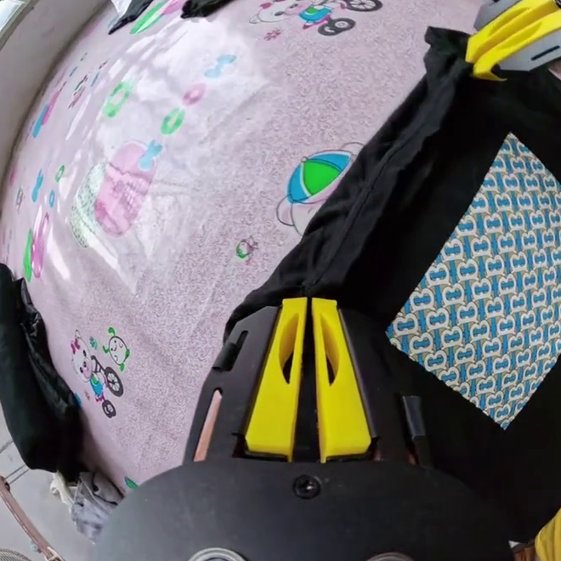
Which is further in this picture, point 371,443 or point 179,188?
point 179,188

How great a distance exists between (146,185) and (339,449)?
262 mm

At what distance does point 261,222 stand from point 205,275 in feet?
0.20

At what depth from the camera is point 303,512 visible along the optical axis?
0.04 meters

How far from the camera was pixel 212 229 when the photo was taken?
0.18 m

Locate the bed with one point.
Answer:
[170, 172]

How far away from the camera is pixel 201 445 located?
2.29 inches

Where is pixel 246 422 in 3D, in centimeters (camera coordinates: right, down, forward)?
(-1.1, 4.3, 6.4)

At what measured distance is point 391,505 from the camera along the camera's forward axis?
3.4cm

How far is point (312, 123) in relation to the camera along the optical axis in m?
0.18

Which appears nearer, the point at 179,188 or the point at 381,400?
the point at 381,400

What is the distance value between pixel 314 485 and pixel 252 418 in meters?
0.03

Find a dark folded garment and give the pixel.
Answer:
(25, 376)

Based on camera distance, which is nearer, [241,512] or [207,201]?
[241,512]

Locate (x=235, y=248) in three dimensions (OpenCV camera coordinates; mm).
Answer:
(-34, -24, 178)

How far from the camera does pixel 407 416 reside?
6.1 centimetres

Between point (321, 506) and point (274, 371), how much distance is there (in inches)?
1.93

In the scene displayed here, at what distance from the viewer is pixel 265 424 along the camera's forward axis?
6.3 centimetres

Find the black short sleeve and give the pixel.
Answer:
(433, 229)

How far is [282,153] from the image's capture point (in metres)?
0.18
